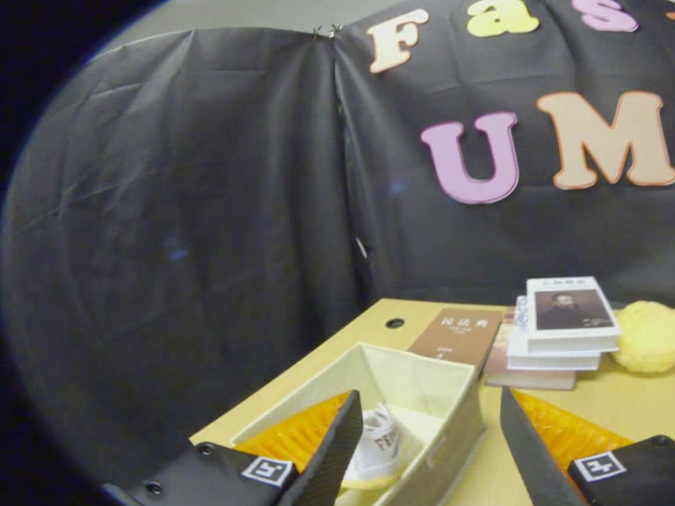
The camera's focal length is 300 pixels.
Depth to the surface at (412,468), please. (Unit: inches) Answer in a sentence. The distance from the camera to the surface at (412,468) comes out to 7.5 in.
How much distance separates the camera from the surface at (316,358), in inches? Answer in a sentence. Measured from the camera, the surface at (316,358) is 29.8 in away.
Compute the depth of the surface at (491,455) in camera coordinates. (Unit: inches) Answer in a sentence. From the lens, the surface at (491,455) is about 11.3 in away.
